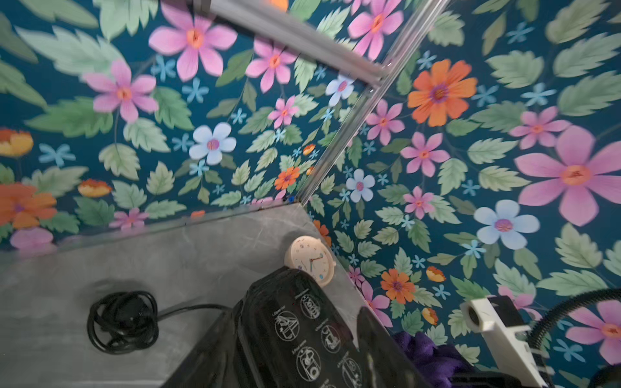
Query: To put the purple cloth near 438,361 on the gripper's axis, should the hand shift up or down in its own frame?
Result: down
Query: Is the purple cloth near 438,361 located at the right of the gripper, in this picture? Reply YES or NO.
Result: YES
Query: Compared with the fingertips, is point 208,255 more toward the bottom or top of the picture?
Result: top
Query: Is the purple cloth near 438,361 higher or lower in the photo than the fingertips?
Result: lower
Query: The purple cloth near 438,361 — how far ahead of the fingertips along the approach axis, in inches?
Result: 2.5 in
